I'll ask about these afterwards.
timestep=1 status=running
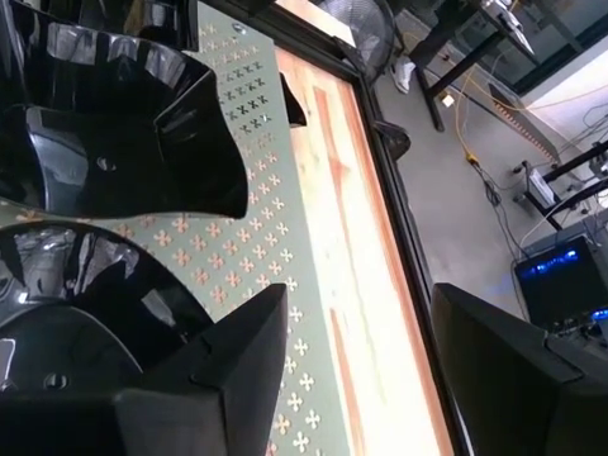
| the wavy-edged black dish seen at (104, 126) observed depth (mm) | 182 |
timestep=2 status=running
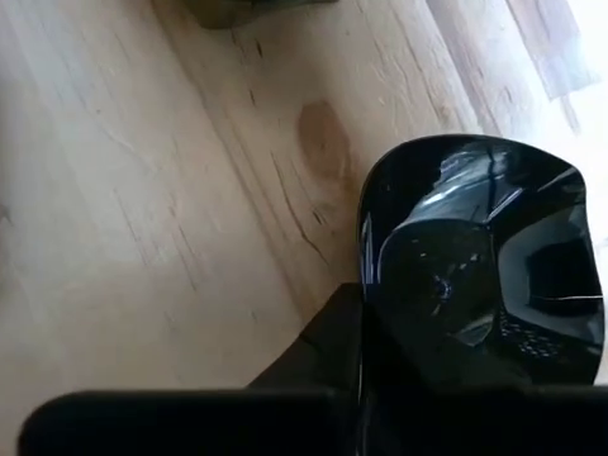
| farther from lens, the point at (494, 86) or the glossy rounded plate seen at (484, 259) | point at (494, 86) |
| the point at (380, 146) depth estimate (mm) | 126 |
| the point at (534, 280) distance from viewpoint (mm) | 124 |
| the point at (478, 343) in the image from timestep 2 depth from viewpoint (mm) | 118 |
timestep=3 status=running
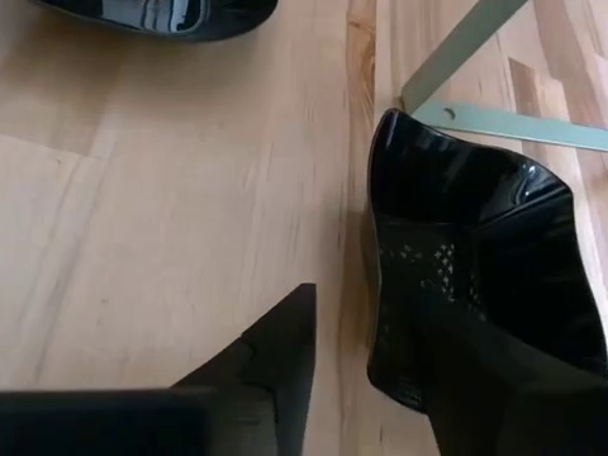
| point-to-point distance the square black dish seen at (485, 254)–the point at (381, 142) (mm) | 52 |
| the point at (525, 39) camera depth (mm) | 240 |
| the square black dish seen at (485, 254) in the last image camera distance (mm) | 136 |
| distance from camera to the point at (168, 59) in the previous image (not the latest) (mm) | 109 |
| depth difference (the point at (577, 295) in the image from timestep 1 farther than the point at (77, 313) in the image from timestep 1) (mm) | 2352 |
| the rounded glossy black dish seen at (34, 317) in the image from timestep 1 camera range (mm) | 131 |
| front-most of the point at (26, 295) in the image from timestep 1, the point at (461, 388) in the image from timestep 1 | point at (461, 388) in the image from timestep 1 |
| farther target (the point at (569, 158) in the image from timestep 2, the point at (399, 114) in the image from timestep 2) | point at (569, 158) in the image from timestep 2 |
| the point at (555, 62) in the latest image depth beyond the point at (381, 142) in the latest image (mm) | 119 |
